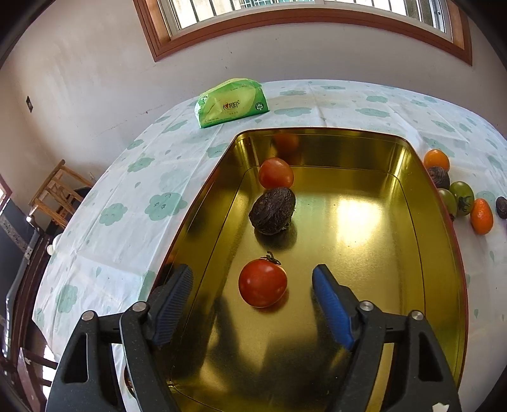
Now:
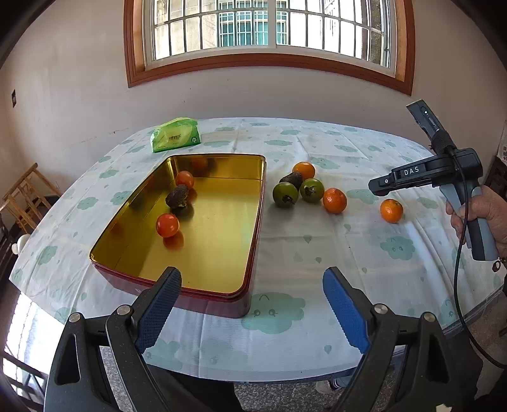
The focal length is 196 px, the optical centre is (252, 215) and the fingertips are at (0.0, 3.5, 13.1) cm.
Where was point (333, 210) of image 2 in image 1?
[483, 230]
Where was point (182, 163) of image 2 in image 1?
[259, 142]
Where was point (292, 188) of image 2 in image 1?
[451, 200]
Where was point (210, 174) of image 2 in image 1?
[303, 160]
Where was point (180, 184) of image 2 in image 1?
[274, 186]
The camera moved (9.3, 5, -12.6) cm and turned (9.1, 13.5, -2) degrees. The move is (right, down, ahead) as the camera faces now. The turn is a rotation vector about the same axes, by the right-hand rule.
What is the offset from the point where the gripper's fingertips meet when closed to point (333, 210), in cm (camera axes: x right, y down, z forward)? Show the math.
In image 1: (483, 230)
Lens distortion: too large to triangulate
Depth ≈ 26.0 cm
Right of the camera ≈ 11.5 cm
Down from the camera ≈ -0.7 cm
Offset = (right, down, depth) - fingertips = (11.5, -0.7, 26.0) - (0.0, 3.5, 13.1) = (11.5, -4.2, 12.9) cm
Is that point where the fingertips would close? no
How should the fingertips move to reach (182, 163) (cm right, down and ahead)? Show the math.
In image 1: (259, 142)
Lens distortion: too large to triangulate
Depth ≈ 32.5 cm
Right of the camera ≈ -12.6 cm
Down from the camera ≈ -9.4 cm
Offset = (right, down, depth) - fingertips = (-12.6, -9.4, 32.5) - (0.0, 3.5, 13.1) = (-12.6, -12.9, 19.4) cm
Is that point where the fingertips would close? no
